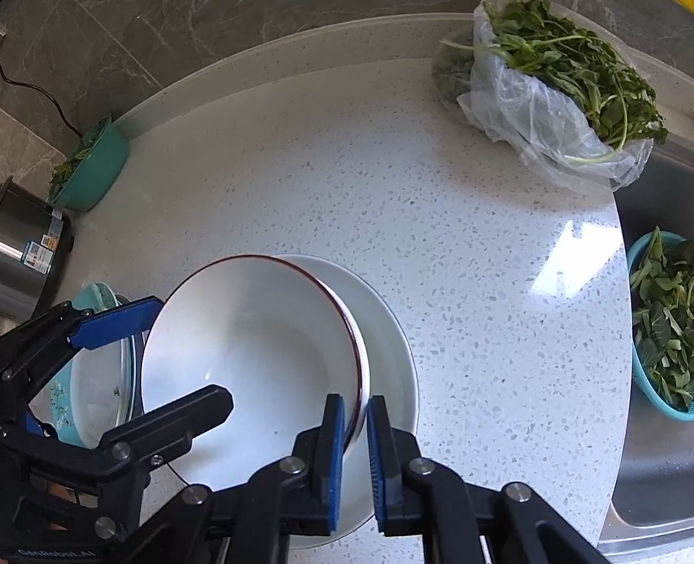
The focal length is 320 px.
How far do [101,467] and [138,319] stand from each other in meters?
0.12

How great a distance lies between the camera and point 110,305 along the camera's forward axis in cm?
22.3

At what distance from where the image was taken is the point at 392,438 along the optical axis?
0.09 metres

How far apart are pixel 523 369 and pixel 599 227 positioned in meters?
0.11

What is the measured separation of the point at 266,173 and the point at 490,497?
269mm

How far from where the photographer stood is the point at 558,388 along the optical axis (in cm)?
13.5

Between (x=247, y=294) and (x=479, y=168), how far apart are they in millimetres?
172

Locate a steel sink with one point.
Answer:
(689,432)

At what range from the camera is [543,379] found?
0.458 ft

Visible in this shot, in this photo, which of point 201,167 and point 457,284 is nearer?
point 457,284

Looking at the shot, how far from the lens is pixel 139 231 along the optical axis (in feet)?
0.98

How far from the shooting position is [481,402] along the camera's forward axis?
14.6 centimetres

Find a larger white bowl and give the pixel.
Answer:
(393, 349)

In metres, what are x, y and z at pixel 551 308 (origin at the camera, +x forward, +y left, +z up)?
(0.151, -0.115, -0.011)

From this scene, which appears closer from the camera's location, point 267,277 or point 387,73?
point 267,277

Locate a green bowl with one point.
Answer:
(93,167)

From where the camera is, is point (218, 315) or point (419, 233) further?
point (419, 233)

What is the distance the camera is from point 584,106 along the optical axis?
0.14 meters

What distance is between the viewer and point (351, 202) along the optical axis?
0.22 metres

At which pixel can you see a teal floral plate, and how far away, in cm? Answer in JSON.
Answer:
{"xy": [93, 380], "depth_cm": 23.8}

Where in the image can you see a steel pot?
[20, 255]

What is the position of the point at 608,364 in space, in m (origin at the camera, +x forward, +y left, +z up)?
(0.128, -0.147, -0.041)
